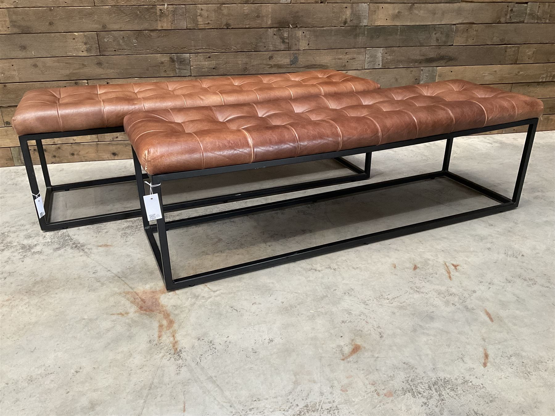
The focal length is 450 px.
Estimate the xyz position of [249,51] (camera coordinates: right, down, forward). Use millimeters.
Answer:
(-175, -992, 2883)

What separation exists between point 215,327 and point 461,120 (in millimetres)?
1299

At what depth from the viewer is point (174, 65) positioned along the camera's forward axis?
9.21 ft

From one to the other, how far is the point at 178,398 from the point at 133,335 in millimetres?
306

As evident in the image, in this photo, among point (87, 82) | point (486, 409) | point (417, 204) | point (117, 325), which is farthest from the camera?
point (87, 82)

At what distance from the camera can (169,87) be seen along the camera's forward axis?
2406mm

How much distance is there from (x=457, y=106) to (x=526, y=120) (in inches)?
16.4

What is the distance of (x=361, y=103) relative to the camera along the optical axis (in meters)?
2.08

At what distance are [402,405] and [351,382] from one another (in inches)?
5.5

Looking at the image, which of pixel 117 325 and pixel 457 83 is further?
pixel 457 83

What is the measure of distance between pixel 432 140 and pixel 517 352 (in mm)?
918

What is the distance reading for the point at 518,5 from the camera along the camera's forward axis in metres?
3.20

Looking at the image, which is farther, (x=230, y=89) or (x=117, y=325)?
(x=230, y=89)

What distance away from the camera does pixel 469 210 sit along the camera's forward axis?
223 cm

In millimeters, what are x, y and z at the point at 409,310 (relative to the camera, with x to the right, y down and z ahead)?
(437, 340, 1508)

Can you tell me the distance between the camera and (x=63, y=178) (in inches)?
105

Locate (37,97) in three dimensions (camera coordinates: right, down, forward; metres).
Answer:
(-1.12, -0.52, 2.11)

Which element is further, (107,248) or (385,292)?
(107,248)

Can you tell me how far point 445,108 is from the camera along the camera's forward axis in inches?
74.4

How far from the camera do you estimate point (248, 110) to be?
1883 mm

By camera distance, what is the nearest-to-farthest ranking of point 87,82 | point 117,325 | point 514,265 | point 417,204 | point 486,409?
1. point 486,409
2. point 117,325
3. point 514,265
4. point 417,204
5. point 87,82

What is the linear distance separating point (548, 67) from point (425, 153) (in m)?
1.34

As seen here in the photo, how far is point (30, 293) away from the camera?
1611 mm
